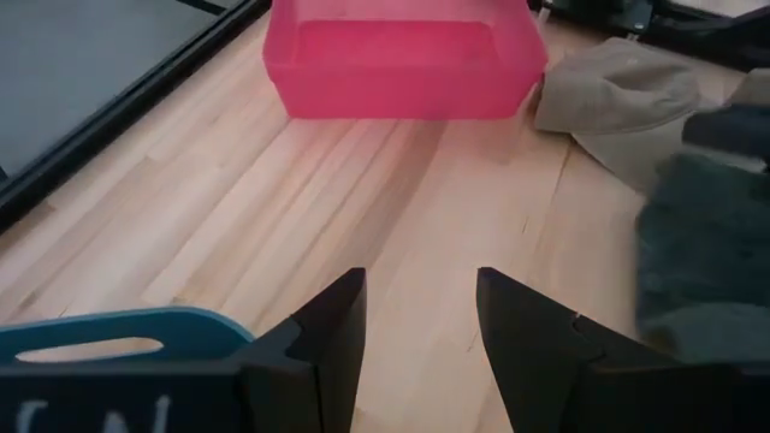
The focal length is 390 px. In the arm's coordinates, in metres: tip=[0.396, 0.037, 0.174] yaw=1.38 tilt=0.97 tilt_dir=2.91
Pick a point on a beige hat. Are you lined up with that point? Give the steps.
Beige hat: at (621, 98)
Going straight down, the gripper lands at: (388, 408)
Error right in the picture ≈ 0.214 m
Error up in the picture ≈ 0.254 m
Picture right, in the arm's axes = (cos(yaw), sin(yaw)) = (cos(1.38), sin(1.38)) = (0.190, 0.982)
Picture up, in the arm's axes = (-sin(yaw), cos(yaw)) = (-0.982, 0.190)
Move = error right × picture right + error up × picture up = 0.214 × (0.190, 0.982) + 0.254 × (-0.982, 0.190) = (-0.209, 0.258) m
Target = tip + move = (0.396, 0.037) + (-0.209, 0.258) = (0.187, 0.295) m
Length of the move = √((-0.209)² + 0.258²) = 0.332 m
Lined up (within 0.02 m)? 0.332 ≥ 0.02, so no
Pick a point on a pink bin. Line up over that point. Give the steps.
Pink bin: at (442, 54)
Going straight down, the gripper lands at: (388, 408)
Error right in the picture ≈ 0.062 m
Error up in the picture ≈ 0.381 m
Picture right, in the arm's axes = (cos(yaw), sin(yaw)) = (cos(1.38), sin(1.38)) = (0.190, 0.982)
Picture up, in the arm's axes = (-sin(yaw), cos(yaw)) = (-0.982, 0.190)
Move = error right × picture right + error up × picture up = 0.062 × (0.190, 0.982) + 0.381 × (-0.982, 0.190) = (-0.362, 0.133) m
Target = tip + move = (0.396, 0.037) + (-0.362, 0.133) = (0.034, 0.170) m
Length of the move = √((-0.362)² + 0.133²) = 0.386 m
Lined up to begin with (within 0.02 m)? 0.386 ≥ 0.02, so no
